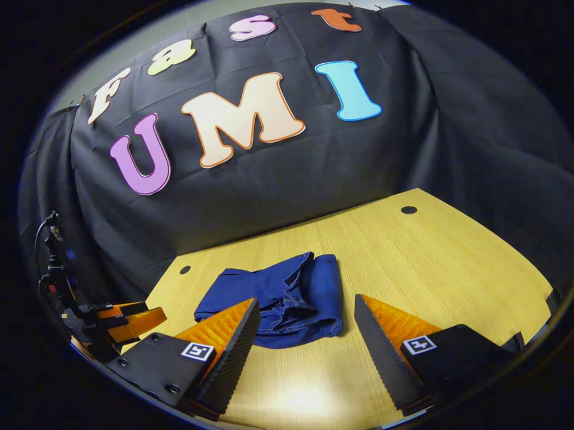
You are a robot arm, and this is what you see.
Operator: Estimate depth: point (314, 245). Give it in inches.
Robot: 22.8
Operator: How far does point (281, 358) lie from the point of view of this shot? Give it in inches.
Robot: 10.1
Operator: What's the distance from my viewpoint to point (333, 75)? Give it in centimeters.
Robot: 48.9
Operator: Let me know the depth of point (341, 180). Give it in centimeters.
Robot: 66.1
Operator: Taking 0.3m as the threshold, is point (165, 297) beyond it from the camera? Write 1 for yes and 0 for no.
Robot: 1
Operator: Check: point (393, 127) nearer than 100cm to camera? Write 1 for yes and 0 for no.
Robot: 1
